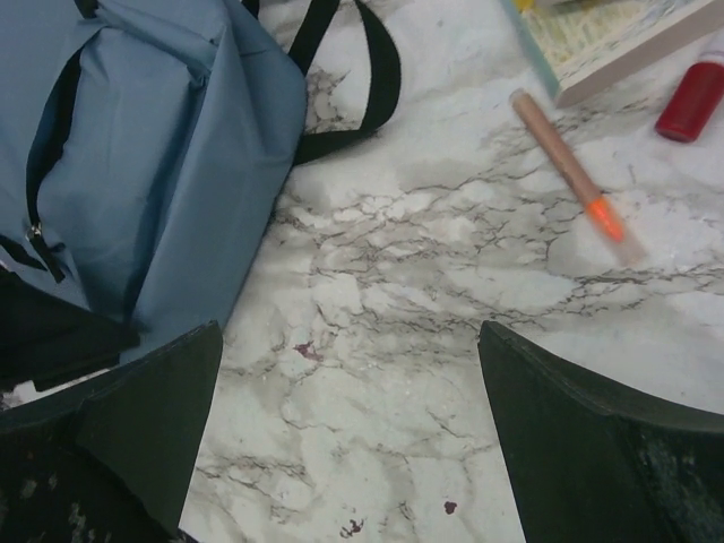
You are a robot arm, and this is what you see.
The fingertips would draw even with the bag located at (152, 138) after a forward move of 199mm.
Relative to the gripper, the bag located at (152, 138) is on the left.
